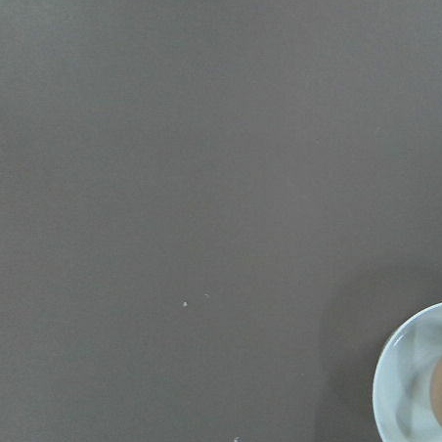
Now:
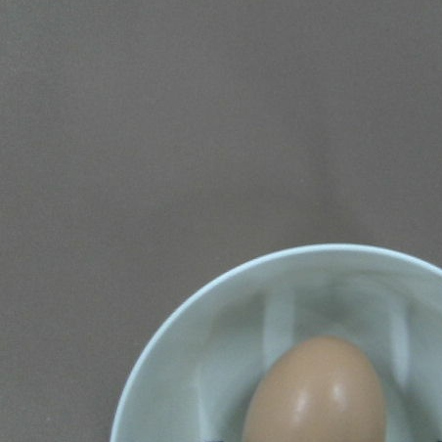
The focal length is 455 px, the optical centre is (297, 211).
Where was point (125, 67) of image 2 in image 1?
[353, 200]
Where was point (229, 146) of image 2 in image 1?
[402, 244]
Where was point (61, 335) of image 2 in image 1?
[312, 333]
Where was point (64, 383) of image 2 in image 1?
[311, 357]
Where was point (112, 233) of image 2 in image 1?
[341, 282]
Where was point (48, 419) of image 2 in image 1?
[302, 376]
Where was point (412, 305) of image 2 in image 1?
out of view
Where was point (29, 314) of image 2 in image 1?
[297, 320]
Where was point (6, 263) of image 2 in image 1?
[287, 293]
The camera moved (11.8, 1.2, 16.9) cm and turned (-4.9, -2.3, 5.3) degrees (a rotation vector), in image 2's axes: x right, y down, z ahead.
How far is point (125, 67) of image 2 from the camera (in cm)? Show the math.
Same point in image 1: (353, 200)
Lens distortion: small
Without the rotation = (353, 200) rotated by (4.9, 2.3, -5.3) degrees = (369, 155)
Parallax in x = 369 - 125 = 244 px
Pixels from centre = 369 - 297 = 72 px
Depth = (focal length × move right - pixels from centre × move ahead) / parallax = (455 × 11.8 - 72 × 16.9) / 244 = (5369 - 1216.8) / 244 = 4152.2 / 244 = 17.0 cm
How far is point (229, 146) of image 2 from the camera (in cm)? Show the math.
Same point in image 1: (402, 244)
Lens distortion: small
Without the rotation = (402, 244) rotated by (4.9, 2.3, -5.3) degrees = (422, 194)
Parallax in x = 422 - 229 = 193 px
Pixels from centre = 422 - 297 = 125 px
Depth = (focal length × move right - pixels from centre × move ahead) / parallax = (455 × 11.8 - 125 × 16.9) / 193 = (5369 - 2112.5) / 193 = 3256.5 / 193 = 16.9 cm
